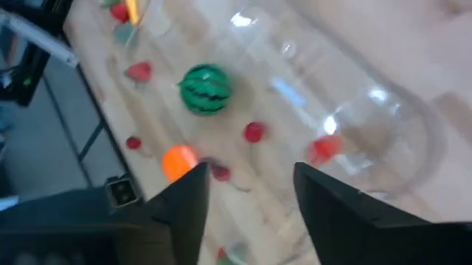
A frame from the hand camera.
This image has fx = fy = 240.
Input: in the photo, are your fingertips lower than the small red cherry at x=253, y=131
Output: Yes.
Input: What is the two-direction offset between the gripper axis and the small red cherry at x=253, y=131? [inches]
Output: Shift 0.4 in right and 1.7 in down.
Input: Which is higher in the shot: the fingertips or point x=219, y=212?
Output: The fingertips are higher in the shot.
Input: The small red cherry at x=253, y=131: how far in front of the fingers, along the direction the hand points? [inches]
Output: It's 6.6 in.
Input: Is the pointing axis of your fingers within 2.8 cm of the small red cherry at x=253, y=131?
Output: no
